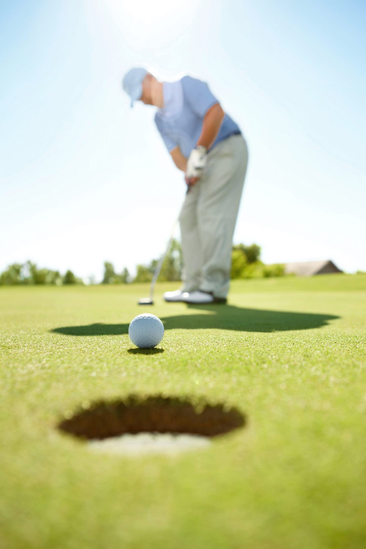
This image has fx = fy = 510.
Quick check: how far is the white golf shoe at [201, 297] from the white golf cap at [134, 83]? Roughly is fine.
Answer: Straight line: 4 feet.
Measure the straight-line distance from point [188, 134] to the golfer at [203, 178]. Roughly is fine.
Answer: I get 1 foot.
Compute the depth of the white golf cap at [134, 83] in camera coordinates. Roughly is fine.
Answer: The white golf cap at [134, 83] sits about 10 feet away.
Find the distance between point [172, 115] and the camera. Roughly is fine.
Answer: 10 feet.
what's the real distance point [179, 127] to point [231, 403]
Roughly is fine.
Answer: Somewhere around 7 feet.
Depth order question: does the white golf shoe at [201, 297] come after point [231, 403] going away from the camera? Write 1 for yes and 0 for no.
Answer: 1
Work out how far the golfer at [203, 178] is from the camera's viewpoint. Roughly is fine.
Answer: Somewhere near 10 feet.
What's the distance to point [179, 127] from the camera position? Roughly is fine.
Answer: That's 10 feet.
